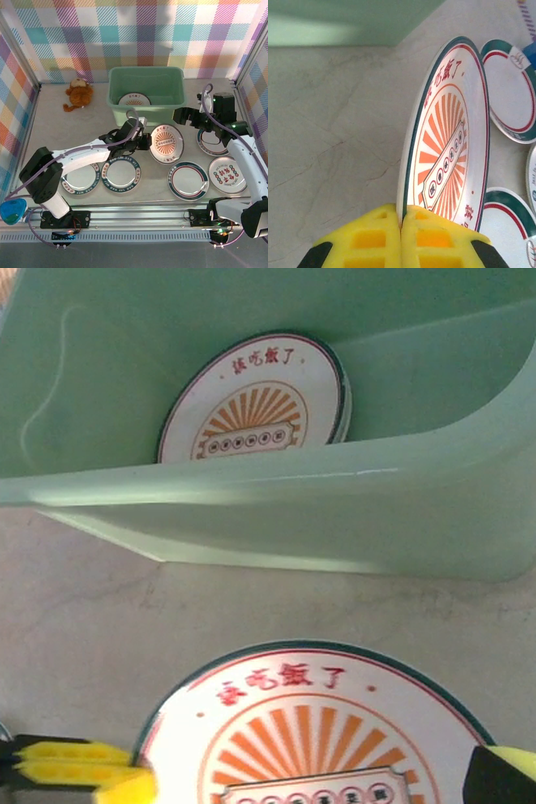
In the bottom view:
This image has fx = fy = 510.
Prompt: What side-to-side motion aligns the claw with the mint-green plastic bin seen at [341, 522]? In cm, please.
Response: right by 6.2 cm

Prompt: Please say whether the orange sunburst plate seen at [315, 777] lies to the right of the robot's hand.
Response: yes

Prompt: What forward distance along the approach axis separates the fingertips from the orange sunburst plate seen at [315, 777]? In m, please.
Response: 0.107 m

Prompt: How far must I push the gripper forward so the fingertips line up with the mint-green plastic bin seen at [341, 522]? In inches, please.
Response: 6.3 in

